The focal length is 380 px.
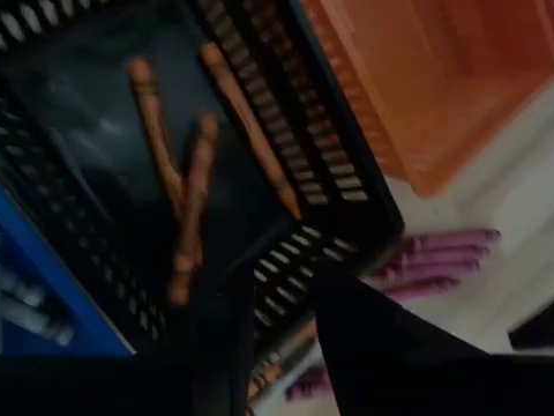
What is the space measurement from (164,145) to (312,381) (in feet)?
0.48

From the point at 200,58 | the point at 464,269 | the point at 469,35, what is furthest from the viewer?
the point at 464,269

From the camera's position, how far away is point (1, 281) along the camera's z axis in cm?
12.8

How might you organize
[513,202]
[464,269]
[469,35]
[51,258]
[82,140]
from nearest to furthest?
[51,258]
[82,140]
[469,35]
[464,269]
[513,202]

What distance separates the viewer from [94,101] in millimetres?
146

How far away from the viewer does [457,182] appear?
255 mm

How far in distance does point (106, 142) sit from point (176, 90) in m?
0.04

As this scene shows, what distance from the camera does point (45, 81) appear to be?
0.14 metres

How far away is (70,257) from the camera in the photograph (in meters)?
0.10

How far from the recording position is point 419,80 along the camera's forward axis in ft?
0.76

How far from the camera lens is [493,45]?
20.9cm

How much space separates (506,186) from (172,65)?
0.804ft

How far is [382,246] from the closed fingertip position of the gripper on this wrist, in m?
0.07

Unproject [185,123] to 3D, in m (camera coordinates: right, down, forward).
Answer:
(-0.041, -0.038, 0.165)

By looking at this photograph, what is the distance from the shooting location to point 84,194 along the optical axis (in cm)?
14.6

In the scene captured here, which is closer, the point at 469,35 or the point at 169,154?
the point at 169,154

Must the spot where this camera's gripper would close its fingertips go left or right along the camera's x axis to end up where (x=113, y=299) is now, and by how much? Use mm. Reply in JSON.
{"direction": "left", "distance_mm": 53}

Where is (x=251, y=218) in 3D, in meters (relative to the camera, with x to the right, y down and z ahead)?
(-0.013, 0.005, 0.185)

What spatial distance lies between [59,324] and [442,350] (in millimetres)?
139

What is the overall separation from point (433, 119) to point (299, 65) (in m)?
0.11

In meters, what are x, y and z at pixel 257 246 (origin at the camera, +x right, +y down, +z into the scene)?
(-0.010, 0.019, 0.187)

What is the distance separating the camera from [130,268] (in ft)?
0.50

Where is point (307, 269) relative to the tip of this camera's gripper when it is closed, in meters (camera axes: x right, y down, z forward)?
(0.011, 0.007, 0.051)

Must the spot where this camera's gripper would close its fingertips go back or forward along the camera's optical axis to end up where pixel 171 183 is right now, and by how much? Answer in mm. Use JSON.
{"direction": "forward", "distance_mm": 50}

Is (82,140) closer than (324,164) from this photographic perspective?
Yes

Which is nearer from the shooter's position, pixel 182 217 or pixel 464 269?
pixel 182 217

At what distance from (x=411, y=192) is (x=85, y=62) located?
7.46 inches
